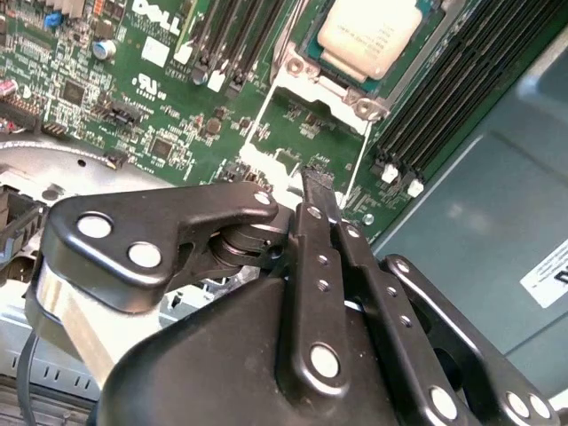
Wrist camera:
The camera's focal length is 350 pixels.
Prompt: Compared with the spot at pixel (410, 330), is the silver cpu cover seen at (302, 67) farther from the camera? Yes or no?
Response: Yes.

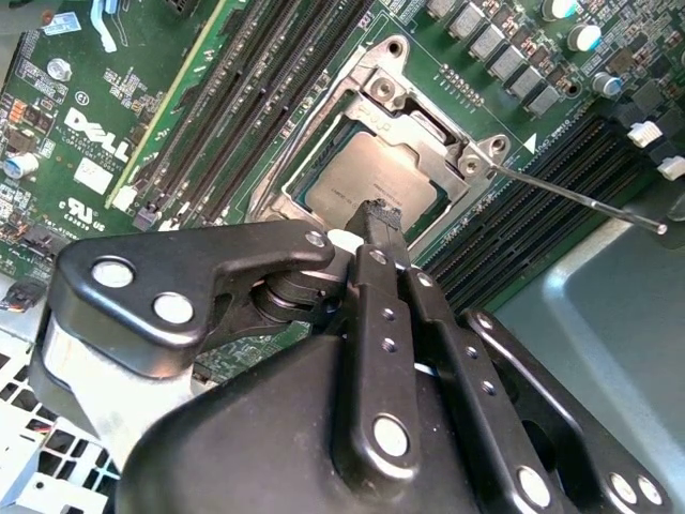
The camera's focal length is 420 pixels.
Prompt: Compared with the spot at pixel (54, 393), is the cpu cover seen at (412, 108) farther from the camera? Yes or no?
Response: Yes.

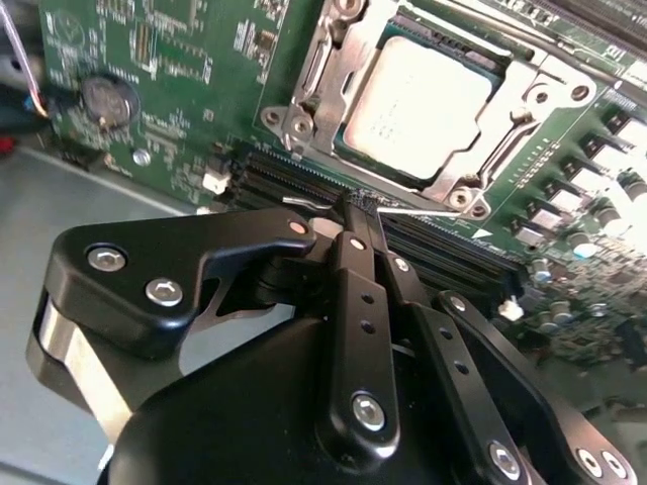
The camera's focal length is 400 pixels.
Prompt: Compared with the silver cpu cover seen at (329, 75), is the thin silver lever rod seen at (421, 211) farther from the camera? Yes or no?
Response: Yes.

